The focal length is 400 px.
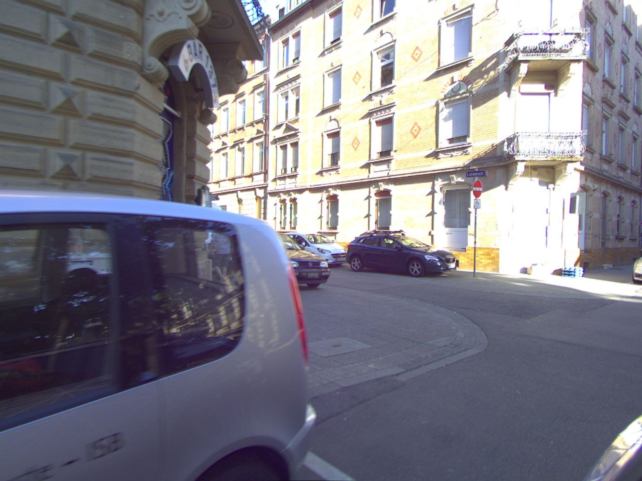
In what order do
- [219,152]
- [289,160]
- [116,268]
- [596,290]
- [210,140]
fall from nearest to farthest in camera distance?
[116,268], [210,140], [596,290], [289,160], [219,152]

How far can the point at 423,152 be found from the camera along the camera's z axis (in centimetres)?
1772

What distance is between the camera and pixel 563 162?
47.4 feet

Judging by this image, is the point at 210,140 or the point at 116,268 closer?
the point at 116,268

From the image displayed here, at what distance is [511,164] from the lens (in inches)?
586

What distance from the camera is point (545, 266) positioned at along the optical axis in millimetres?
14583

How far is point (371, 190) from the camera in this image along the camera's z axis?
1991 cm

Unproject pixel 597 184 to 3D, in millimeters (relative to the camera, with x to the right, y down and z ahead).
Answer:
(11635, -2249, 17033)

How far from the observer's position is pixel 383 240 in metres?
15.1

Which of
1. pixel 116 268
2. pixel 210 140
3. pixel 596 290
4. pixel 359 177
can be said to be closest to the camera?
pixel 116 268

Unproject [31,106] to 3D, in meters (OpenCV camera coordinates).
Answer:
(-3.01, -1.35, 4.05)

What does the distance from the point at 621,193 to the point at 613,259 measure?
11.1 feet

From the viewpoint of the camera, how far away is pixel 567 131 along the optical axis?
45.6 feet

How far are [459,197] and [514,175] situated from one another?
8.84ft

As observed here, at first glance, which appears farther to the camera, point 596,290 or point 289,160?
point 289,160

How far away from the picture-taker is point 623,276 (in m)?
14.3

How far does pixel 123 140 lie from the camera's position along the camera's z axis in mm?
4608

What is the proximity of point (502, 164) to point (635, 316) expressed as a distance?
8698 millimetres

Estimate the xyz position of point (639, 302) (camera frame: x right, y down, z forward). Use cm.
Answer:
(706, 133, 903)

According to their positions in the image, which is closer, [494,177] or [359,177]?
[494,177]

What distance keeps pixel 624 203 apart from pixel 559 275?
10.1m

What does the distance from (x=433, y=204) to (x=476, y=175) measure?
2205mm

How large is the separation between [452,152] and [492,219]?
3069 millimetres
